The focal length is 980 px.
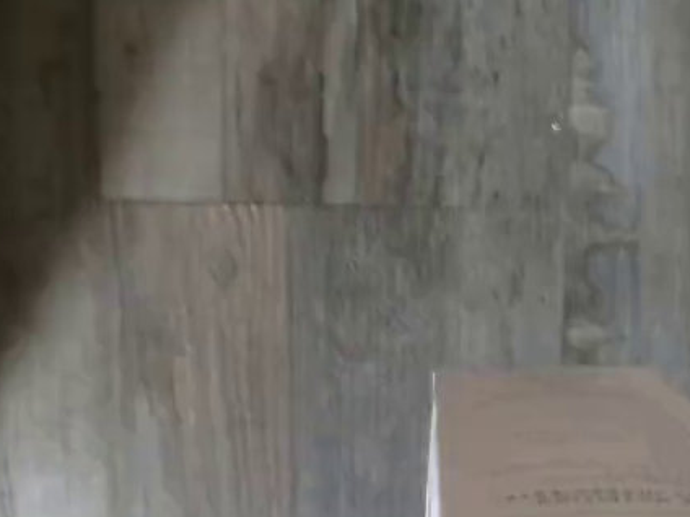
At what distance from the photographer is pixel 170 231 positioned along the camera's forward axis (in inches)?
20.26

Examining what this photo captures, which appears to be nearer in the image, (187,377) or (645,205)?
(645,205)

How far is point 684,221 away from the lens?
489 millimetres

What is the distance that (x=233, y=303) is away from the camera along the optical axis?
516 mm

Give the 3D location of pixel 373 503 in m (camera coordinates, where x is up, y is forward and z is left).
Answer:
(-0.130, 0.522, -0.015)

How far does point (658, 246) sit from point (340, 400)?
0.183 m

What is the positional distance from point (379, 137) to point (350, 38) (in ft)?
0.168

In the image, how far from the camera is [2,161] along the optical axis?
520 millimetres

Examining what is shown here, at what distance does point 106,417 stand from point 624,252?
11.18 inches

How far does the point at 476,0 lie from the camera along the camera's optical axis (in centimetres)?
48.6

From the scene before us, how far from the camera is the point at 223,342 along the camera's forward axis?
51.9cm

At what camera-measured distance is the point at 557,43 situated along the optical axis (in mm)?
484

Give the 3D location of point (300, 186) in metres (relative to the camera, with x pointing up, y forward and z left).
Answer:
(0.037, 0.505, 0.023)

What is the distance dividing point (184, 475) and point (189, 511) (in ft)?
0.065

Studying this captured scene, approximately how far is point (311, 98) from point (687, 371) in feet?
0.785

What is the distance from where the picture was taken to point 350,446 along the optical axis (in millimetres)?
520

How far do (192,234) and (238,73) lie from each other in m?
0.085

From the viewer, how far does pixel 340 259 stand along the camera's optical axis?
508mm

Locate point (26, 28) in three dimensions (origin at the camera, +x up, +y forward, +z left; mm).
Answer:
(115, 510, 159)
